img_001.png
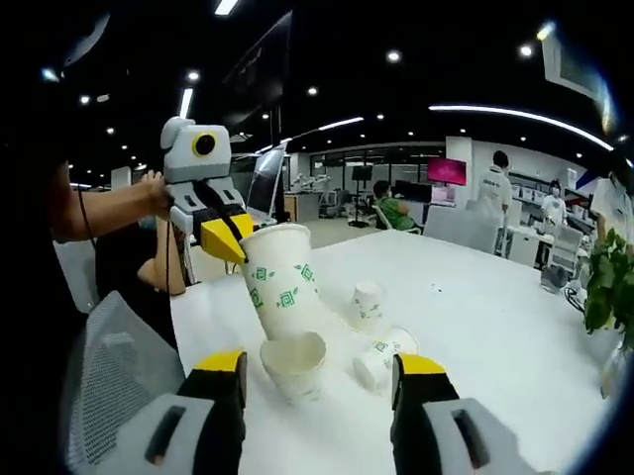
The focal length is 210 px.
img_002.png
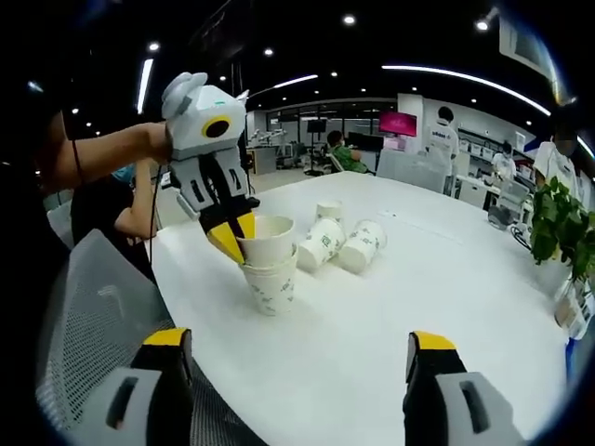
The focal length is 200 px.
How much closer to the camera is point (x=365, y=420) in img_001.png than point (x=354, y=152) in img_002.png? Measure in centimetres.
186.7 centimetres.
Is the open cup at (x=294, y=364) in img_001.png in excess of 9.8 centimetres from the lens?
Yes.
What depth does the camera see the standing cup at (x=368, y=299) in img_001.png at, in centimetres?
Roughly 35.8 centimetres.
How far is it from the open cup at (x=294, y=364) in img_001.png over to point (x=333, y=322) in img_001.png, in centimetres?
Roughly 22.9 centimetres.
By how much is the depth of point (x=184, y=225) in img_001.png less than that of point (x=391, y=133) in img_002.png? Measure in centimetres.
225.9 centimetres.
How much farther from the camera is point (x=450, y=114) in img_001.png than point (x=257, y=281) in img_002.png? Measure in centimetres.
255.9 centimetres.
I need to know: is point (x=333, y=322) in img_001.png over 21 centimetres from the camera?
Yes.
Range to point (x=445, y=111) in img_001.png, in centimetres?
Roughly 269.1 centimetres.
